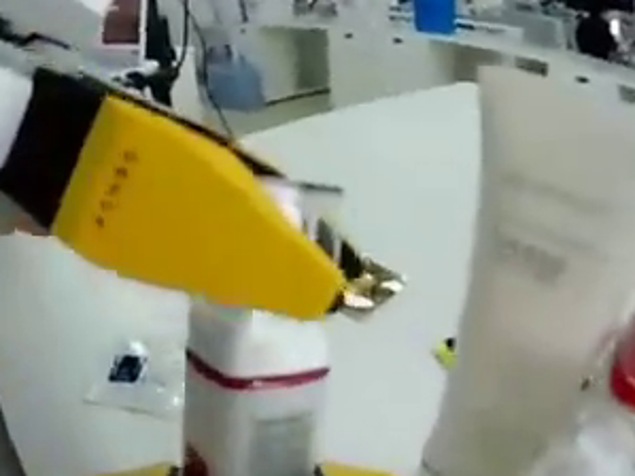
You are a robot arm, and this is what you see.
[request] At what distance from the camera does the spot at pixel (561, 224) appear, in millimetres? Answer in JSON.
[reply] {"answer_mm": 104}
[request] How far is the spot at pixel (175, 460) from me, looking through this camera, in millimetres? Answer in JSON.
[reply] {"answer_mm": 202}
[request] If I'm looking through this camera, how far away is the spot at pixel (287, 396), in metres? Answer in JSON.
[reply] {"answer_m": 0.087}
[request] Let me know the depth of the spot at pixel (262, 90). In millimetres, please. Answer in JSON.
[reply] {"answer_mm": 3560}
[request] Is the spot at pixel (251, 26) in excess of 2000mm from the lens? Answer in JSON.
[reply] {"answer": true}
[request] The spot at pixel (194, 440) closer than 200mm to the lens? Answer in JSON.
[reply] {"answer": true}
